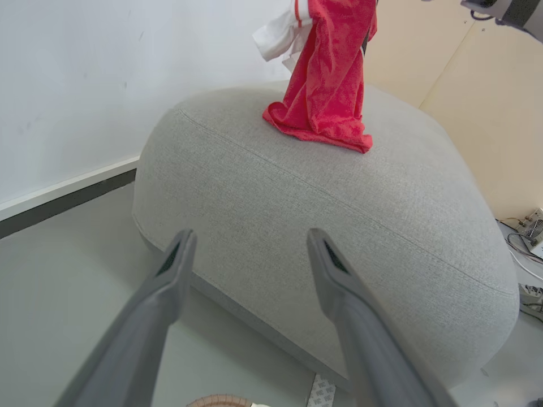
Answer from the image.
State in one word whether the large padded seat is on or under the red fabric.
Under
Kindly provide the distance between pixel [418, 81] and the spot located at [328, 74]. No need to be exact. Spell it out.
one hundred twenty-three centimetres
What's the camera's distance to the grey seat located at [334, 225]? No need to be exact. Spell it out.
thirty-three centimetres
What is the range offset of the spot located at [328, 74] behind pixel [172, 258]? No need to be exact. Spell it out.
twenty-six centimetres
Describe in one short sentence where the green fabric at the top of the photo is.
The fabric at the top is red, not green, and it is over the padded seat.
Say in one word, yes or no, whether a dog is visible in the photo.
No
